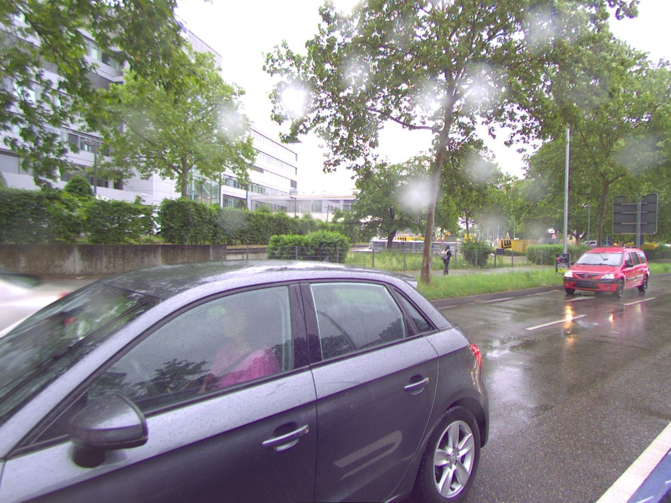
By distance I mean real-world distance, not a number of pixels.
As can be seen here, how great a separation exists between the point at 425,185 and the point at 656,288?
32.0 ft

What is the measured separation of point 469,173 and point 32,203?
1545 centimetres

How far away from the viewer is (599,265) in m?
13.8

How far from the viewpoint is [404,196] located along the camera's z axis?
33.6 meters

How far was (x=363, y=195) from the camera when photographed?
116ft

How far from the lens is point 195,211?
60.7 ft

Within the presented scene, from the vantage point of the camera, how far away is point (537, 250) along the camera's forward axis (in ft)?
122

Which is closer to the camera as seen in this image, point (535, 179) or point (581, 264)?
point (581, 264)

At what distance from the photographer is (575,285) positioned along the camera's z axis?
45.2ft

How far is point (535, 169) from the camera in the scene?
24.8 m

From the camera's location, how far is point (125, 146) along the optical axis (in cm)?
2960

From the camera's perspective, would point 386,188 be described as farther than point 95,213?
Yes

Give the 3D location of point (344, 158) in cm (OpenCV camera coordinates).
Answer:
(30, -284, 1312)

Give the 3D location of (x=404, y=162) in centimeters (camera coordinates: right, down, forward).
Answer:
(611, -752, 3638)

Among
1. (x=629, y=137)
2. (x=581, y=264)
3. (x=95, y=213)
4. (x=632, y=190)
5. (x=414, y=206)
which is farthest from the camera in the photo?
(x=414, y=206)

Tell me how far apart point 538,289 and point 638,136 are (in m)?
11.0

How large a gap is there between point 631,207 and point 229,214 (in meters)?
27.1

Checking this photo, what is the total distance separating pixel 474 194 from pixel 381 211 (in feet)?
64.0

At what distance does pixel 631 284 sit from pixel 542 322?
7.88 m

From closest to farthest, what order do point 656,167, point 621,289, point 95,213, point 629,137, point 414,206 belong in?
point 621,289 < point 95,213 < point 629,137 < point 656,167 < point 414,206

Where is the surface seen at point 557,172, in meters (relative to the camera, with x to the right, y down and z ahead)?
(12.42, -4.25, 22.86)

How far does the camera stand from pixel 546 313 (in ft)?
31.2

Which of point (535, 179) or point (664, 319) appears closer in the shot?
point (664, 319)
